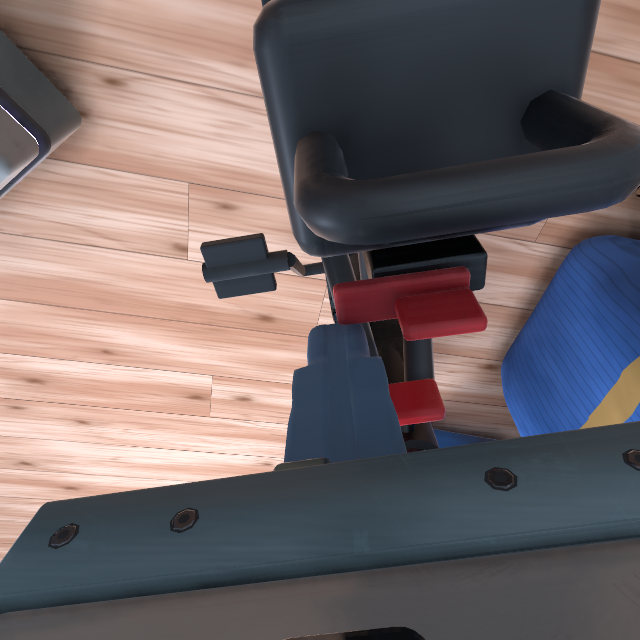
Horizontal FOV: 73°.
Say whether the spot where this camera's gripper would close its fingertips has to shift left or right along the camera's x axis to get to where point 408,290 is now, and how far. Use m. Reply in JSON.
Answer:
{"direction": "right", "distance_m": 0.022}

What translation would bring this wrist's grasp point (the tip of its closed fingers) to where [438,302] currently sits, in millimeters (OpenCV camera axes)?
(31, -15, -24)

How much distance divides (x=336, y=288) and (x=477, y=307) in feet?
0.15

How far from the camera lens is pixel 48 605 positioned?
2.46 inches

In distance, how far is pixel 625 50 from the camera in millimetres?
667

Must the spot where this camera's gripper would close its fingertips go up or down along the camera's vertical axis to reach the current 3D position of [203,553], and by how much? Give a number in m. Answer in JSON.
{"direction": "down", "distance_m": 0.025}

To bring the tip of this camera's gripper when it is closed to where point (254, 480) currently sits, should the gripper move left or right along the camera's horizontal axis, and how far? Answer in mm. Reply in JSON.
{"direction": "left", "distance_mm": 19}

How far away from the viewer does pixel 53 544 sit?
0.229ft

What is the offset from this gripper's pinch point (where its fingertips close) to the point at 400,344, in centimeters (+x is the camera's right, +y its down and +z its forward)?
(6.6, 1.2, 22.8)

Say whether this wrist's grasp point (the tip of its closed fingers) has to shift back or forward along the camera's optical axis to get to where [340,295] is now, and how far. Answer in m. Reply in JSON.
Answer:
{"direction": "back", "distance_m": 0.019}

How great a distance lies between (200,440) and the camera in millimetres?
1220

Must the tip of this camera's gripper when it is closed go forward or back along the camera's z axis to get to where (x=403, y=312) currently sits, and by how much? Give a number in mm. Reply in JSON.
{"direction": "back", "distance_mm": 25}

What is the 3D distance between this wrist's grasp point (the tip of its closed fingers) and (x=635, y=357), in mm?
664

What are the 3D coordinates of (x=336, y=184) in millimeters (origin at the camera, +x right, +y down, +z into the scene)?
(3, -28, 88)

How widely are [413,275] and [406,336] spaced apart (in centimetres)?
2.3

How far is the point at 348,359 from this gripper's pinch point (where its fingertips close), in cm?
3.2

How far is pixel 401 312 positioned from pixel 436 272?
19mm

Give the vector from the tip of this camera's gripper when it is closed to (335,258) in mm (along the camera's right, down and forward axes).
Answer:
(5, -60, 188)

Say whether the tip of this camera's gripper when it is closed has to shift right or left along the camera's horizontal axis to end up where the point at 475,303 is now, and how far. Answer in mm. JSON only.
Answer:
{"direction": "right", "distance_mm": 42}

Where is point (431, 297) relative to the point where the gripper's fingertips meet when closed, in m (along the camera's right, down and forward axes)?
(0.030, -0.017, -0.021)
